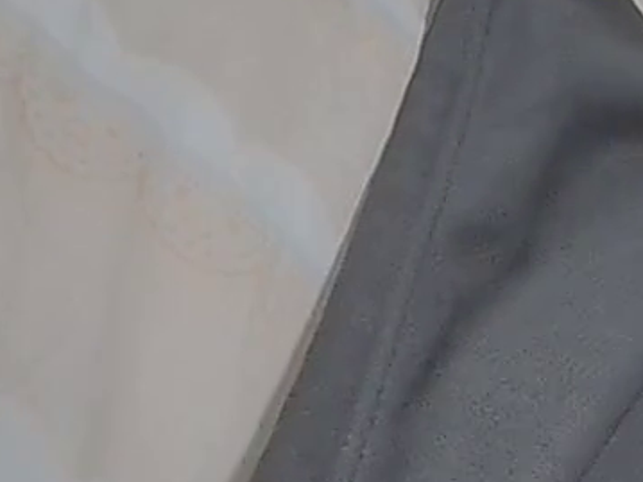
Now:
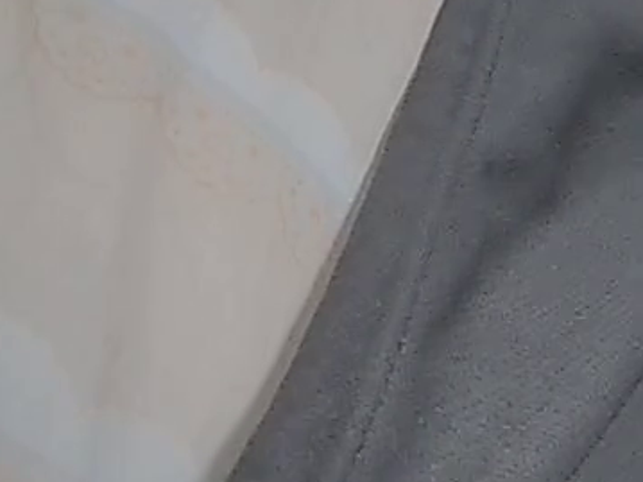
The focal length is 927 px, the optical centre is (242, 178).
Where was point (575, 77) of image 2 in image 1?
[546, 137]
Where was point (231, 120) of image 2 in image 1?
[211, 196]
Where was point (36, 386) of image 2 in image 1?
[25, 461]
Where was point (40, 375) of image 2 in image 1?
[28, 450]
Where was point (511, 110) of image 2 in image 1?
[484, 174]
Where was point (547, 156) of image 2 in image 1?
[520, 218]
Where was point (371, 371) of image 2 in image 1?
[346, 439]
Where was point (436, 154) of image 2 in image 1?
[410, 222]
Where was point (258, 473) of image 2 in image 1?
out of view
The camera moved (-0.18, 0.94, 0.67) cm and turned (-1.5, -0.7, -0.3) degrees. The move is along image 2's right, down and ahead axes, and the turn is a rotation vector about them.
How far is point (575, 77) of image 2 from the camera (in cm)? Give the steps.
Match in image 1: (546, 137)
Lens distortion: too large to triangulate
Estimated depth: about 23.5 cm
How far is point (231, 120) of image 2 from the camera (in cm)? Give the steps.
Match in image 1: (211, 196)
Lens distortion: small
Corrected for the turn = (211, 196) rotated by (1.5, 0.7, 0.3) degrees = (222, 172)
Shift in y = 172 - 120 = 52 px
Pixels from centre = 172 - 178 = -6 px
Depth = (focal length * move down - pixels from centre * move ahead) / shift = (927 * 0.94 - (-6) * 0.67) / 52 = (871.38 - (-4.02)) / 52 = 875.4 / 52 = 16.8 cm
